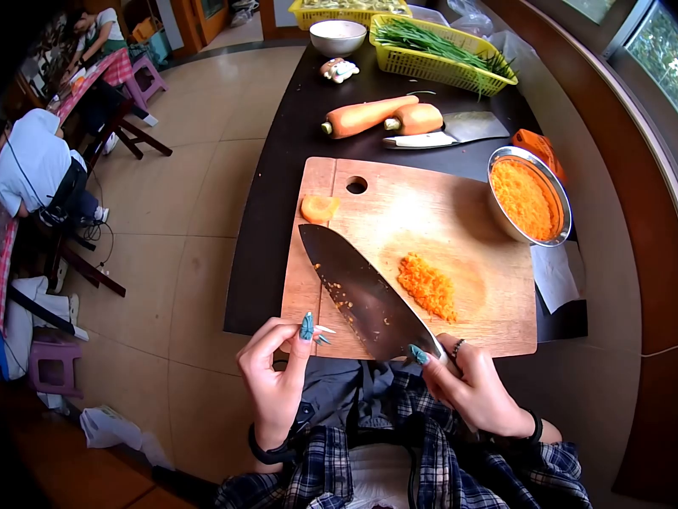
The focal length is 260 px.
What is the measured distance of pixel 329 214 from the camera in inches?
12.51

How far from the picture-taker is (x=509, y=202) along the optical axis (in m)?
0.296

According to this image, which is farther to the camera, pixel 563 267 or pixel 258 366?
pixel 563 267

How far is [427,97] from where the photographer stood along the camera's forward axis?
442mm

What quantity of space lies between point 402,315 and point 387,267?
0.244 ft

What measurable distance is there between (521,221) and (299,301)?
0.309 metres

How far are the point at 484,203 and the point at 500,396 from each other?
271 millimetres

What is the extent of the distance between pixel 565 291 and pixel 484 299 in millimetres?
184

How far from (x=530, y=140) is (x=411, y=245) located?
34.5cm

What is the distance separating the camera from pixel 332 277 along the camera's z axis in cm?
28.0

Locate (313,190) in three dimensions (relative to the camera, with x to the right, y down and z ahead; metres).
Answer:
(-0.034, -0.085, 0.336)

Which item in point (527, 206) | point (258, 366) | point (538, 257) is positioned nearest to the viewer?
point (258, 366)

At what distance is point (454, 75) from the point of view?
416 mm

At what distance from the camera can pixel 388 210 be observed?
0.329 metres

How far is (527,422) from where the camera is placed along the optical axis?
0.182m

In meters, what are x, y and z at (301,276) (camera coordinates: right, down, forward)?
(-0.044, 0.025, 0.300)

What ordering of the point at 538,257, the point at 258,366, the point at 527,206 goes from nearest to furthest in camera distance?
the point at 258,366 < the point at 527,206 < the point at 538,257

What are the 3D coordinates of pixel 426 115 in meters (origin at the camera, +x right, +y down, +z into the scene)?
(0.135, -0.225, 0.357)

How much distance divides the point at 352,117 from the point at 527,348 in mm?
418

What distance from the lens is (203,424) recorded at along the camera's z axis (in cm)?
91.5

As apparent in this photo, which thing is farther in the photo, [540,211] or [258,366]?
[540,211]

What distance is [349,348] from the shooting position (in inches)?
10.82
